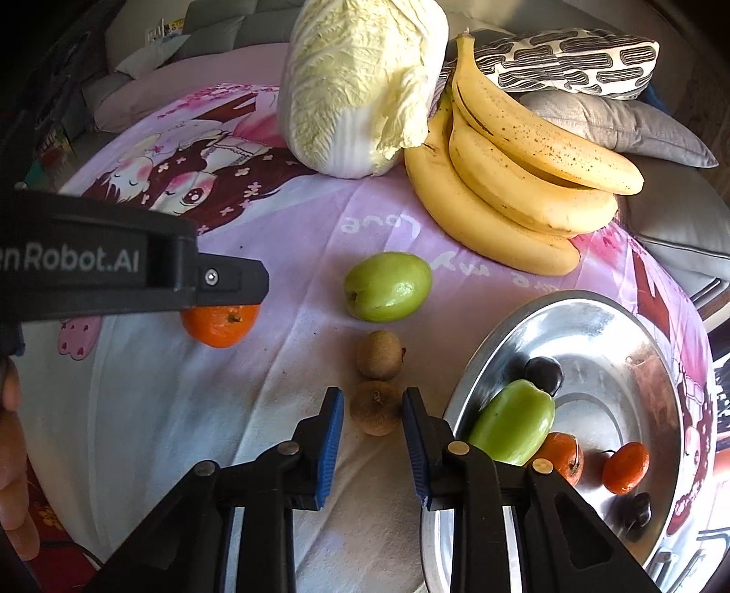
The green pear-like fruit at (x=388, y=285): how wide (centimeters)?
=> Something like 4.6 cm.
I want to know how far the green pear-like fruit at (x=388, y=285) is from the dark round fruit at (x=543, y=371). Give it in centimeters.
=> It's about 9.9 cm.
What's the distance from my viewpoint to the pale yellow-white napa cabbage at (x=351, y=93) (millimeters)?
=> Roughly 118 mm from the viewpoint.
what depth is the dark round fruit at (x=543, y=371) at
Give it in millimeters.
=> Estimated at 134 mm.
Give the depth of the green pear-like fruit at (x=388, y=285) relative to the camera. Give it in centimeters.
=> Roughly 13.3 cm from the viewpoint.
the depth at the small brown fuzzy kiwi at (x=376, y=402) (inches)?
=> 4.6 in or so.
